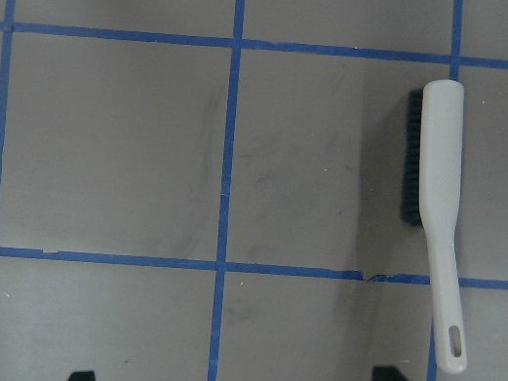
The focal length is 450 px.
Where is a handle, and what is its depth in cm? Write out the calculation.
Location: (450, 349)
Opposite edges: (440, 239), (452, 374)
Apparent span = √((452 − 440)² + (374 − 239)²) = 136 px
True span ≈ 12.3 cm
Depth = focal length × true span ÷ apparent span = 450 × 12.3 ÷ 136 = 40.7 cm
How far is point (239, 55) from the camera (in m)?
0.482
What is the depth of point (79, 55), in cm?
47.9
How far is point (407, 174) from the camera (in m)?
0.487
